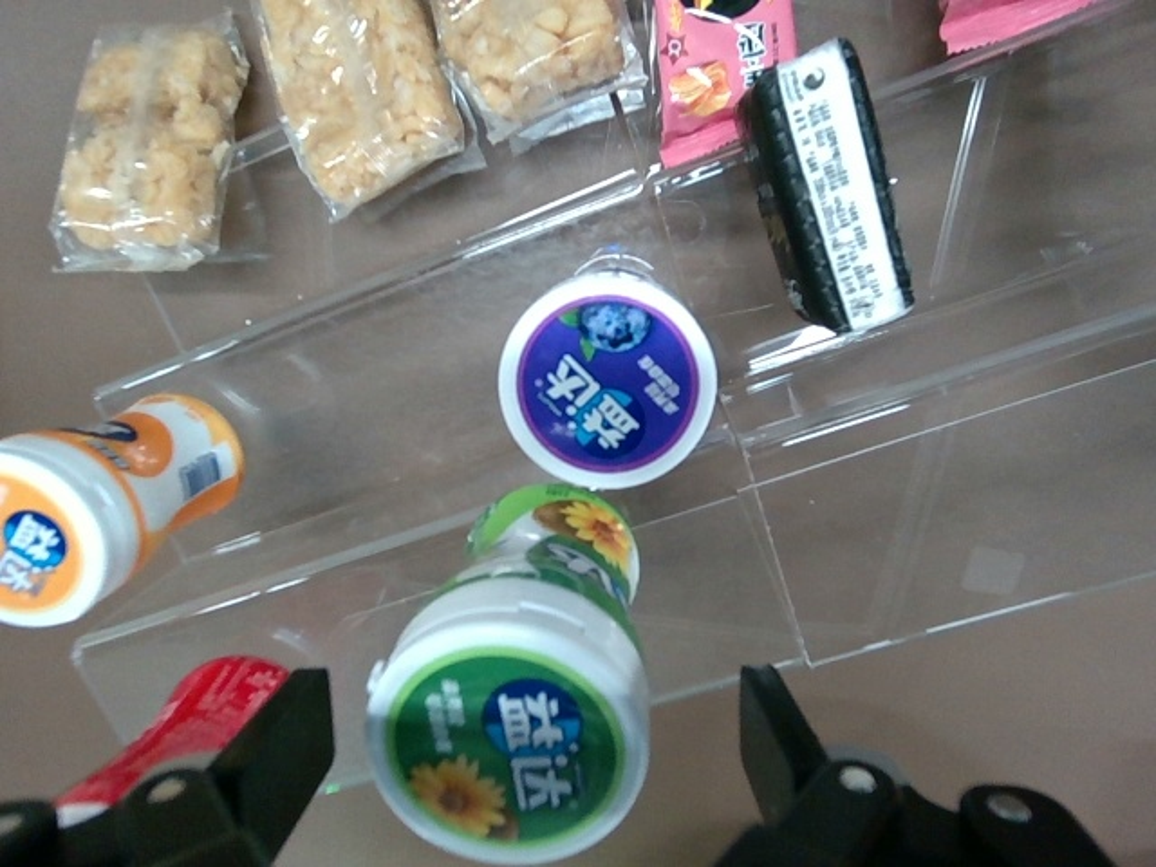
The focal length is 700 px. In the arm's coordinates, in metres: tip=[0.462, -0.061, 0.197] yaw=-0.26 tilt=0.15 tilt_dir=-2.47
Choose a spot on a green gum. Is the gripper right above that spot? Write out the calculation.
Green gum: pixel (513, 716)
Where the gripper would land: (542, 673)
Offset right in the picture ≈ -0.001 m
Offset up in the picture ≈ 0.008 m (as if seen from straight overhead; perspective puts the point's pixel below the landing spot)
Picture right, in the arm's axes = (cos(yaw), sin(yaw)) = (cos(-0.26), sin(-0.26)) = (0.966, -0.257)
Picture up, in the arm's axes = (-sin(yaw), cos(yaw)) = (0.257, 0.966)
Move = offset right · picture right + offset up · picture up = -0.001 · (0.966, -0.257) + 0.008 · (0.257, 0.966) = (0.001, 0.008) m
Target = tip + move = (0.462, -0.061) + (0.001, 0.008) = (0.463, -0.053) m
Distance to move = √(0.001² + 0.008²) = 0.008 m
Lined up (within 0.02 m)? 0.008 < 0.02, so yes
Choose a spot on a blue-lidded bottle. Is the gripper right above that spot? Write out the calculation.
Blue-lidded bottle: pixel (609, 380)
Where the gripper would land: (542, 673)
Offset right in the picture ≈ 0.014 m
Offset up in the picture ≈ 0.061 m
Picture right, in the arm's axes = (cos(yaw), sin(yaw)) = (cos(-0.26), sin(-0.26)) = (0.966, -0.257)
Picture up, in the arm's axes = (-sin(yaw), cos(yaw)) = (0.257, 0.966)
Move = offset right · picture right + offset up · picture up = 0.014 · (0.966, -0.257) + 0.061 · (0.257, 0.966) = (0.029, 0.055) m
Target = tip + move = (0.462, -0.061) + (0.029, 0.055) = (0.491, -0.006) m
Distance to move = √(0.029² + 0.055²) = 0.062 m
Lined up (within 0.02 m)? 0.062 ≥ 0.02, so no
